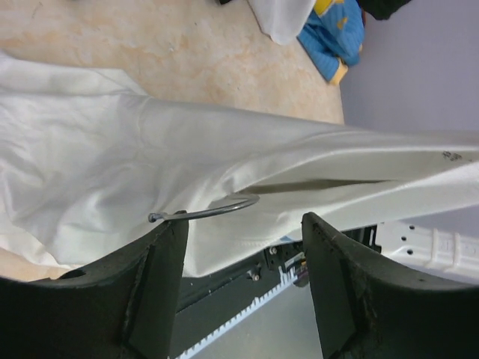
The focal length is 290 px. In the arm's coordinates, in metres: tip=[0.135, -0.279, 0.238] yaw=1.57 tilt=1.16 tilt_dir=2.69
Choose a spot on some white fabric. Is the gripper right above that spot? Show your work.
White fabric: pixel (100, 155)
Spot straight below the gripper: (98, 214)
Offset right in the image ≈ -0.018 m
Offset up in the image ≈ 0.054 m
Image right, in the arm's axes = (cos(yaw), sin(yaw)) = (cos(1.57), sin(1.57)) = (0.001, 1.000)
Image up, in the arm's axes = (-sin(yaw), cos(yaw)) = (-1.000, 0.001)
Move = offset right · image right + offset up · image up = -0.018 · (0.001, 1.000) + 0.054 · (-1.000, 0.001) = (-0.054, -0.018) m
New position = tip + move = (0.135, -0.279) + (-0.054, -0.018) = (0.081, -0.297) m
Distance to move = √((-0.054)² + (-0.018)²) = 0.057 m
Lined up (within 0.02 m)? 0.057 ≥ 0.02, so no
